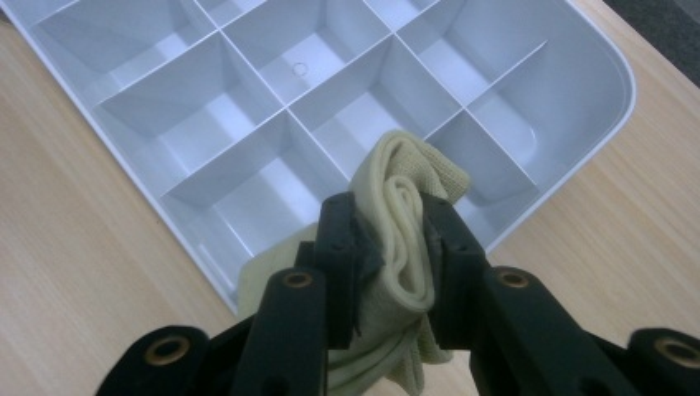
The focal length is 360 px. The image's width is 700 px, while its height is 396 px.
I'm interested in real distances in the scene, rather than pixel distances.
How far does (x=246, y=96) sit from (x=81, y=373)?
203 mm

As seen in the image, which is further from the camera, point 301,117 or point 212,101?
point 212,101

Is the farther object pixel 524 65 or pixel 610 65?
pixel 524 65

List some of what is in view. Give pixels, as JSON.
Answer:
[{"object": "cloth", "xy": [402, 187]}]

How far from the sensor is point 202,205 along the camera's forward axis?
22.3 centimetres

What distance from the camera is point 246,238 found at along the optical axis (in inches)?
9.29

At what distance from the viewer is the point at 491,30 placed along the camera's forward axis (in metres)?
0.250

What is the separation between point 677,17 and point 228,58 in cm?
137.5

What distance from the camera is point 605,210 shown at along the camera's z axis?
26.2 centimetres

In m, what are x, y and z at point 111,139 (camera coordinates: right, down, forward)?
(-0.109, -0.027, 0.163)

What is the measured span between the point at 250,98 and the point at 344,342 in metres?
0.212

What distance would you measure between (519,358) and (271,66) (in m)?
0.253

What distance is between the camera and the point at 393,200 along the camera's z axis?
9.4 cm

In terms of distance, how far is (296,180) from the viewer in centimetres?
24.5

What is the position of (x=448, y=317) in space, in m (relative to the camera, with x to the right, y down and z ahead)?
(0.022, 0.026, 0.077)

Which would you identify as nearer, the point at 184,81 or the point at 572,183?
the point at 184,81

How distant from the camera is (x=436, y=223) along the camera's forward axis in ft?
0.287

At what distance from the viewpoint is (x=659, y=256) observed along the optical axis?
0.259 m
